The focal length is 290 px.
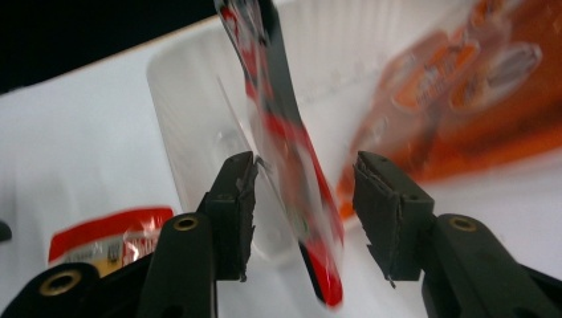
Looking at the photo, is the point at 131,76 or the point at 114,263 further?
the point at 131,76

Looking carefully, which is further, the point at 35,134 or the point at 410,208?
the point at 35,134

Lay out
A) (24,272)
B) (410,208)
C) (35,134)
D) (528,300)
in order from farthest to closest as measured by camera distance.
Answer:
(35,134) → (24,272) → (410,208) → (528,300)

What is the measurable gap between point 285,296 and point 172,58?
17.1cm

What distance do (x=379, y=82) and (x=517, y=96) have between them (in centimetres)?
14.2

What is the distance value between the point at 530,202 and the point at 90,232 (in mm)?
310

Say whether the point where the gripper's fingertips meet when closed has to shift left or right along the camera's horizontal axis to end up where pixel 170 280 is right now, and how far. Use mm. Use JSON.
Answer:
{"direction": "left", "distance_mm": 29}

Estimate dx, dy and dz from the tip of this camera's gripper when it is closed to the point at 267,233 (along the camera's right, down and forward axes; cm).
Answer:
(-1.8, 4.7, 9.4)

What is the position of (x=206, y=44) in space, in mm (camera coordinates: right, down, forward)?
(-50, -77, 194)

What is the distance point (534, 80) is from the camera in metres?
0.11

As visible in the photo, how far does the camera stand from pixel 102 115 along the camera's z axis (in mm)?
289

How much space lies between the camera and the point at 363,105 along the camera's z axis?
10.23 inches

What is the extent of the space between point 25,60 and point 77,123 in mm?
217

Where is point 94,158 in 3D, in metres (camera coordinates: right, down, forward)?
(-0.169, 0.000, 0.261)

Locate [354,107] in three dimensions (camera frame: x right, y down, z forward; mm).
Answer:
(67, -46, 259)

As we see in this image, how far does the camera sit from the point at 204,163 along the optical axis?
0.24m

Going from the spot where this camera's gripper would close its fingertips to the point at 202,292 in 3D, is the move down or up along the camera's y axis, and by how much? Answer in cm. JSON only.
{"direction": "down", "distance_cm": 1.7}

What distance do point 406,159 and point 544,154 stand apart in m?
0.06

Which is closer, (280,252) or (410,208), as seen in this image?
(410,208)

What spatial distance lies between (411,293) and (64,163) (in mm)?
301

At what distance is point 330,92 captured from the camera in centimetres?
27.1

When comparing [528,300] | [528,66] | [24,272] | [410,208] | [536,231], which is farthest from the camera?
[24,272]

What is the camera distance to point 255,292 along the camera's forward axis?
7.35 inches

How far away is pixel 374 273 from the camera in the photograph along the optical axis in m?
0.18

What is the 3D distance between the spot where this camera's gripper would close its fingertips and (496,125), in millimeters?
81

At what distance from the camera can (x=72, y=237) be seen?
0.681ft

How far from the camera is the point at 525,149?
10.6cm
